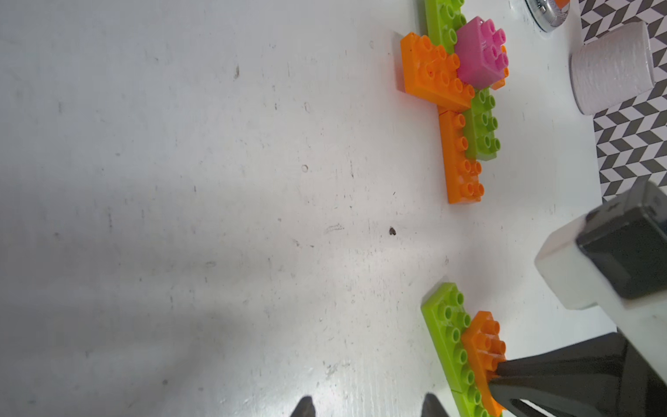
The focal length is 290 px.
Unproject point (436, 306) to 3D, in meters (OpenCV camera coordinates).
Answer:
(0.065, 0.058, 0.178)

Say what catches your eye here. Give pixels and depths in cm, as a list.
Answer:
- pink square brick (481, 52): 20.3 cm

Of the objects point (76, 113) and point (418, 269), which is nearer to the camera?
point (76, 113)

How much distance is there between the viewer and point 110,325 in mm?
95

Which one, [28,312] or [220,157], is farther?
[220,157]

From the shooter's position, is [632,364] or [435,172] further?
[435,172]

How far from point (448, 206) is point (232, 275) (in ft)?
0.534

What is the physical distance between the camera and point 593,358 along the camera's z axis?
13.9 cm

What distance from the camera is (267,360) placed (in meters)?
0.121

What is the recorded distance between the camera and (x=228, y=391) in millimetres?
111

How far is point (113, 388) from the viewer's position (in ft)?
0.305

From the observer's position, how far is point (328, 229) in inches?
5.92

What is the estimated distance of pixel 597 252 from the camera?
0.353 ft

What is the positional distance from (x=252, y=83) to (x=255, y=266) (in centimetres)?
7.7

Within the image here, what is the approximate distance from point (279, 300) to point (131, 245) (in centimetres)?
5.8

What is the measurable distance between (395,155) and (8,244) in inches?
6.72

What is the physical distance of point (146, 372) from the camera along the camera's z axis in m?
0.098

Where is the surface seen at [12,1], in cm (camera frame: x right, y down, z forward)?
(-9.4, -5.6, 9.7)
